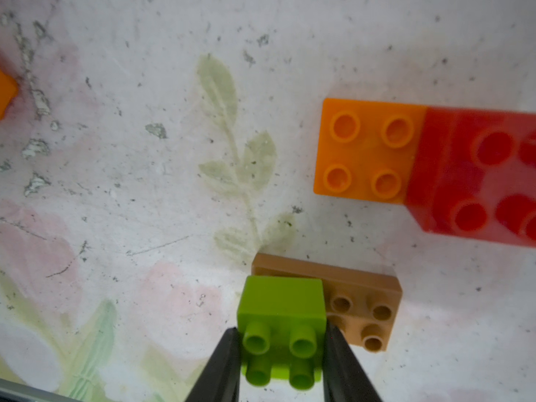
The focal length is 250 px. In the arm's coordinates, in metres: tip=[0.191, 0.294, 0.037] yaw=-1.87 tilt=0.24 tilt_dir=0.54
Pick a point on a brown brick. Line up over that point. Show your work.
Brown brick: pixel (368, 311)
Going straight down, the gripper lands at: (279, 340)
Offset right in the image ≈ 0.035 m
Offset up in the image ≈ 0.005 m
Image right, in the arm's axes = (cos(yaw), sin(yaw)) = (cos(-1.87), sin(-1.87)) = (-0.295, -0.956)
Image up, in the arm's axes = (-sin(yaw), cos(yaw)) = (0.956, -0.295)
Move = offset right × image right + offset up × image up = 0.035 × (-0.295, -0.956) + 0.005 × (0.956, -0.295) = (-0.006, -0.035) m
Goal = tip + move = (0.191, 0.294) + (-0.006, -0.035) = (0.185, 0.259) m
Distance to move = √((-0.006)² + (-0.035)²) = 0.036 m
Lined up before the move (within 0.02 m)? 0.036 ≥ 0.02, so no
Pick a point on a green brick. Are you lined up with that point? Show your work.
Green brick: pixel (282, 301)
Going straight down, the gripper lands at: (279, 340)
Offset right in the image ≈ 0.001 m
Offset up in the image ≈ 0.016 m
Image right, in the arm's axes = (cos(yaw), sin(yaw)) = (cos(-1.87), sin(-1.87)) = (-0.295, -0.956)
Image up, in the arm's axes = (-sin(yaw), cos(yaw)) = (0.956, -0.295)
Move = offset right × image right + offset up × image up = 0.001 × (-0.295, -0.956) + 0.016 × (0.956, -0.295) = (0.015, -0.006) m
Goal = tip + move = (0.191, 0.294) + (0.015, -0.006) = (0.206, 0.288) m
Distance to move = √(0.015² + (-0.006)²) = 0.016 m
Lined up (within 0.02 m)? 0.016 < 0.02, so yes
